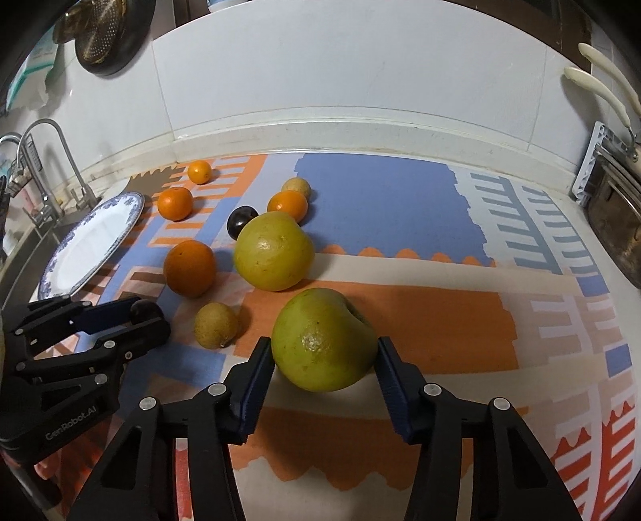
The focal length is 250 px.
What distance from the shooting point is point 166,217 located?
0.706 feet

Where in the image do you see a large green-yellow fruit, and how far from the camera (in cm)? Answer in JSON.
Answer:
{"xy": [320, 336], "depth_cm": 9.3}

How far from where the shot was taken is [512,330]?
5.16 inches

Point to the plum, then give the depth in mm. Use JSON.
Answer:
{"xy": [142, 309], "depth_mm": 130}

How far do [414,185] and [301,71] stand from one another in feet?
0.700

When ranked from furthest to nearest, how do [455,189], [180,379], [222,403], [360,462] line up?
[455,189] > [180,379] > [360,462] > [222,403]

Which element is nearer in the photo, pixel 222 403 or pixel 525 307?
pixel 222 403

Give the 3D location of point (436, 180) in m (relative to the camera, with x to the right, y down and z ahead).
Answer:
(0.130, -0.110, 0.250)

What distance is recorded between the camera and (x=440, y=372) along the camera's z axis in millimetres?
121

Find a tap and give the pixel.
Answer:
(67, 152)

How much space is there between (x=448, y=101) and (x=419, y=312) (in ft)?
0.970

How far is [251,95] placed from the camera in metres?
0.271

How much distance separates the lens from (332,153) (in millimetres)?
294

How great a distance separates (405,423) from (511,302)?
14.1 cm

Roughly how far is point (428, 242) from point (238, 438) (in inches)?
7.30

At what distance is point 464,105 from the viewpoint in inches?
9.34

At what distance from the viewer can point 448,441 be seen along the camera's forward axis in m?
0.050

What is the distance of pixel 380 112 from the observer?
0.273 metres

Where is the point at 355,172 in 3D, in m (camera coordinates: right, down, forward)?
(0.036, -0.118, 0.261)

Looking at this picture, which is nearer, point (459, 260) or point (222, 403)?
point (222, 403)
